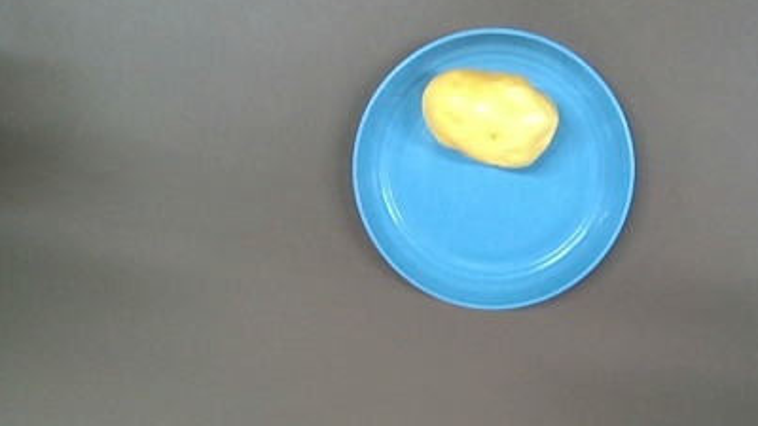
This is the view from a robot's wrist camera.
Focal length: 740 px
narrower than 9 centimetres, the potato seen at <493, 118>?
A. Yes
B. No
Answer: A.
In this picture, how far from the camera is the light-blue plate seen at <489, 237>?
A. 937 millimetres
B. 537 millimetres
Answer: B.
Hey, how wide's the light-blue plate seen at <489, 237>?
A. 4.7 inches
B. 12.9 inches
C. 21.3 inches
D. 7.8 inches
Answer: D.
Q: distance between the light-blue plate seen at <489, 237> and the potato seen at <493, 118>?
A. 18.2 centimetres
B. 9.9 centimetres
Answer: B.
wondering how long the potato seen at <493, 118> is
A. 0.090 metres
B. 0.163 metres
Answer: A.
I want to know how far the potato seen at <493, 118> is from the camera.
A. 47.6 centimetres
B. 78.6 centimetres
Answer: A.
